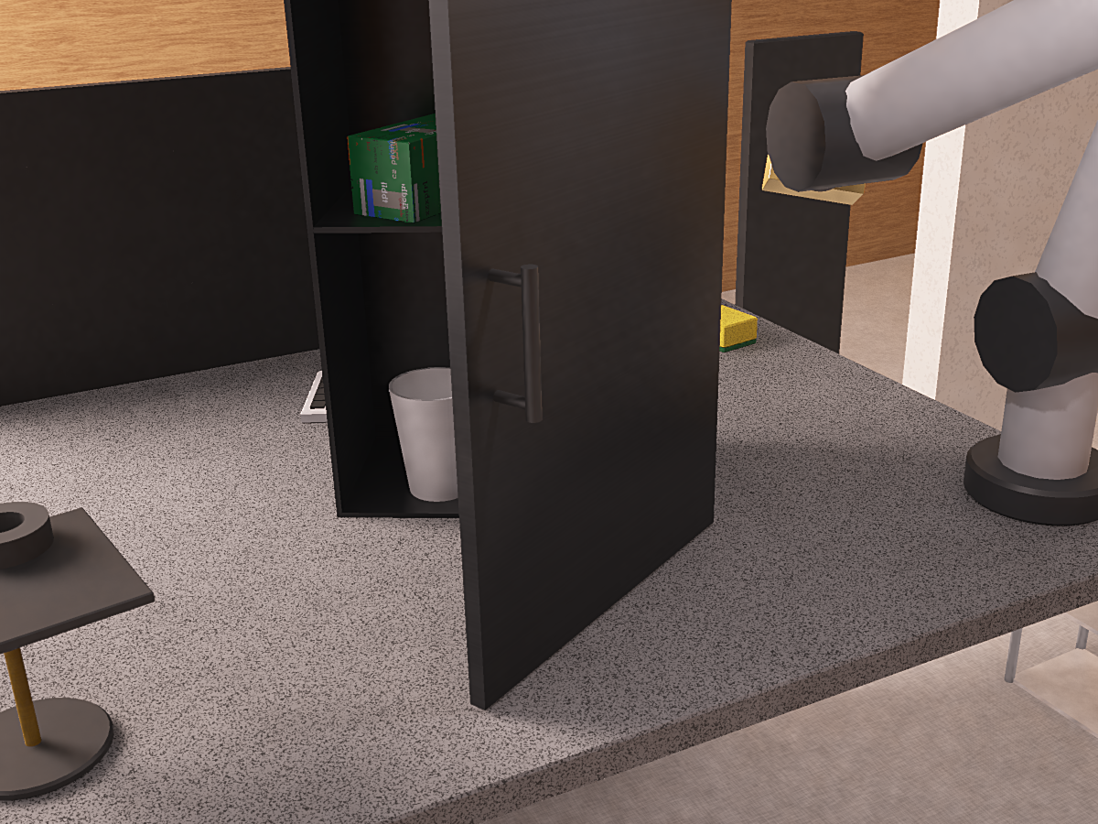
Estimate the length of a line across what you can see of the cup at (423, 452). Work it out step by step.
Real size ≈ 12.9 cm
Endpoints: (419, 369), (426, 499)
Size in the image = √((426 - 419)² + (499 - 369)²) = 130 px
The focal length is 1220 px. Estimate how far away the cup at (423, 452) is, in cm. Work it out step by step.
Distance = focal length × real size / size in the image = 1220 × 12.9 / 130 = 121.1 cm
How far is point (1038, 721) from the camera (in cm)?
210.6
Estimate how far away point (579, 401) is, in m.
0.893
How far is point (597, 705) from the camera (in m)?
0.886
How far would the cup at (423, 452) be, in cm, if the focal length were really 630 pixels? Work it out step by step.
Distance = focal length × real size / size in the image = 630 × 12.9 / 130 = 62.5 cm
